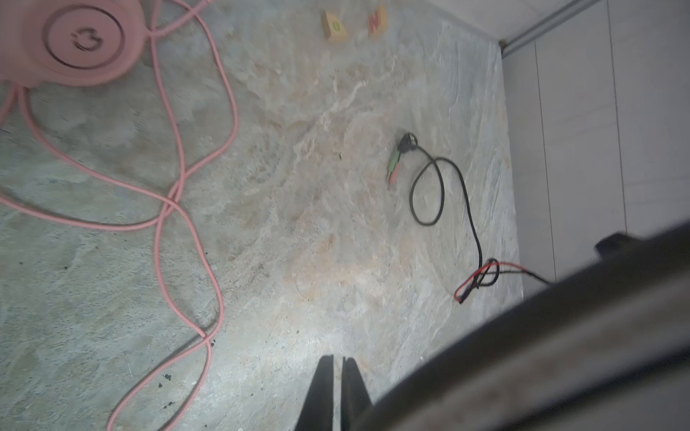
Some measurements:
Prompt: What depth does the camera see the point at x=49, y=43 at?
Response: ~169 millimetres

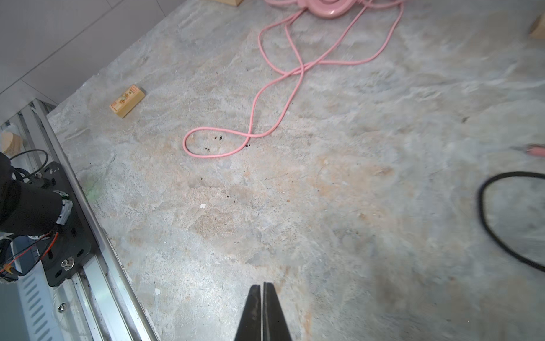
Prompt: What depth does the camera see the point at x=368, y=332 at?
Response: ~190 millimetres

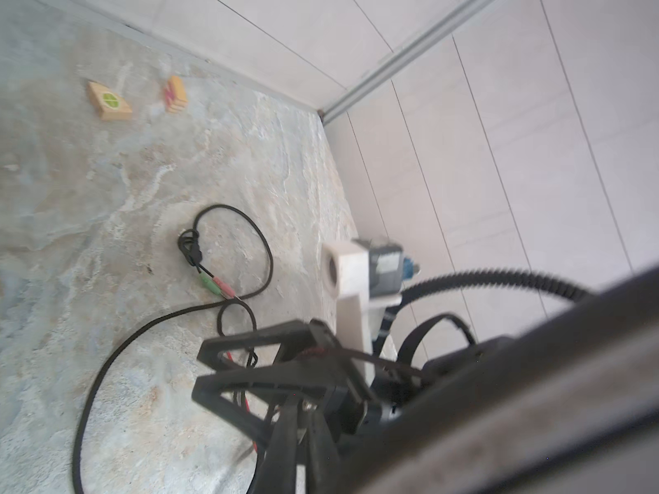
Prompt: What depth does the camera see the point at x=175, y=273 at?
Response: ~289 millimetres

